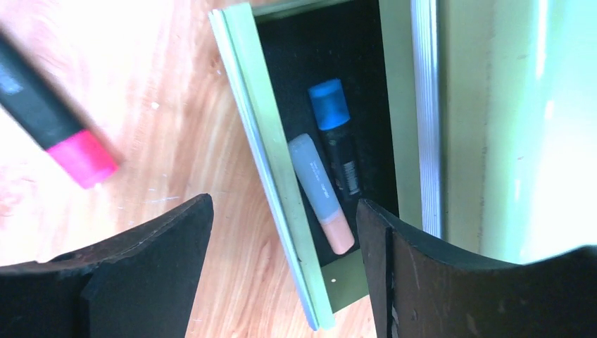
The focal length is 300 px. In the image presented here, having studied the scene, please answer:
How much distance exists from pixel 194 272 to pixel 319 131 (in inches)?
5.77

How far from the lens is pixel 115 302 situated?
0.07 m

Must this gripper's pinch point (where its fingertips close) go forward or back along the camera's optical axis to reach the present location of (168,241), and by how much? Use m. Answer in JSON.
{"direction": "back", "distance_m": 0.049}

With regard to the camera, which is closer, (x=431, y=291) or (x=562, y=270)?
(x=562, y=270)

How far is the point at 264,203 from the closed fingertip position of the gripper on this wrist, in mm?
127

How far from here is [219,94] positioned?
0.23 metres

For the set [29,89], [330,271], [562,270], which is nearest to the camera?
[562,270]

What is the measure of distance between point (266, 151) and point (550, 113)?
0.13m

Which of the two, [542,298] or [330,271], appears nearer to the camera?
[542,298]

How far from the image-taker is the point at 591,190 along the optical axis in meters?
0.11

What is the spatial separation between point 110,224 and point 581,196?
0.27m

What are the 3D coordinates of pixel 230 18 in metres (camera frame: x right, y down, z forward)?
(-0.031, -0.072, 0.145)

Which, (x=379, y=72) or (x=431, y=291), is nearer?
(x=431, y=291)

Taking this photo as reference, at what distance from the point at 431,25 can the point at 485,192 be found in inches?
2.67

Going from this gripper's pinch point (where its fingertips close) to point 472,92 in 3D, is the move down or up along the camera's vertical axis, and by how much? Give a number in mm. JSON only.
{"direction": "up", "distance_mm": 45}

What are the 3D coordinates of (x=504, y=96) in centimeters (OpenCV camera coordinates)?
(7.0, -2.3, 10.0)

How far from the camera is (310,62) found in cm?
22.4

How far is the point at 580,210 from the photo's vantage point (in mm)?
116

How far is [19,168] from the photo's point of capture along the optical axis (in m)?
0.19

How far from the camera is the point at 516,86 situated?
0.315ft

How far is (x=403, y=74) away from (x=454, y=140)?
4.7 cm

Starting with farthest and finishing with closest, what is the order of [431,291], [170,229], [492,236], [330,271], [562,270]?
[330,271], [492,236], [170,229], [431,291], [562,270]

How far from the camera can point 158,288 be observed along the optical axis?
3.72 inches

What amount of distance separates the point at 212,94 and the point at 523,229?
0.20 meters

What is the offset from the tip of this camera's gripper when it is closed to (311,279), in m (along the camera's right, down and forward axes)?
(0.018, 0.065, 0.073)

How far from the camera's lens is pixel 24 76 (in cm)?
17.1

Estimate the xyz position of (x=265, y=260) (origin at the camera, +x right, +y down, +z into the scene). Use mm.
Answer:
(-30, 91, 294)
